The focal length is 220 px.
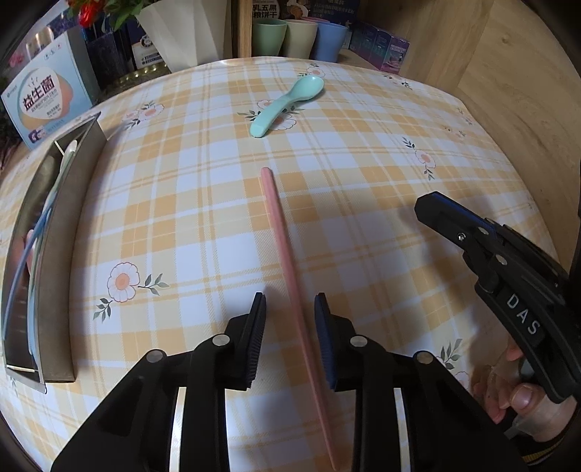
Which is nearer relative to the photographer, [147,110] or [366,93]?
[147,110]

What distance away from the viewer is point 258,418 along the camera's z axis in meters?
0.099

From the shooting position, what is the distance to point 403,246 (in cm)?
15.9

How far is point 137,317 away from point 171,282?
0.118 ft

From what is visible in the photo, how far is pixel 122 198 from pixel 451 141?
43.3 cm

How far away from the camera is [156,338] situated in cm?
11.3

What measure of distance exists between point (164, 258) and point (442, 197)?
0.617 feet

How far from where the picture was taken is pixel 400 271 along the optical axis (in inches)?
5.88

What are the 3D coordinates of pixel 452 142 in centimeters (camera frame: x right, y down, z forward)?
(25.5, -15.5, 25.5)

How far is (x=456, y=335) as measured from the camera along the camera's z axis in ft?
0.422

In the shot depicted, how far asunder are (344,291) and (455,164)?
24.7 cm

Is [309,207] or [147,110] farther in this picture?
[147,110]

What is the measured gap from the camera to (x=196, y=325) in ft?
0.398

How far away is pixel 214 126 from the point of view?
0.204 m

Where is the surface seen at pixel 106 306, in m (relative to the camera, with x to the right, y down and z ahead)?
(-0.132, 0.047, 0.116)

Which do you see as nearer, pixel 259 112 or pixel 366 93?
pixel 259 112

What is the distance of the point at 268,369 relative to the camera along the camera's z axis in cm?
11.4
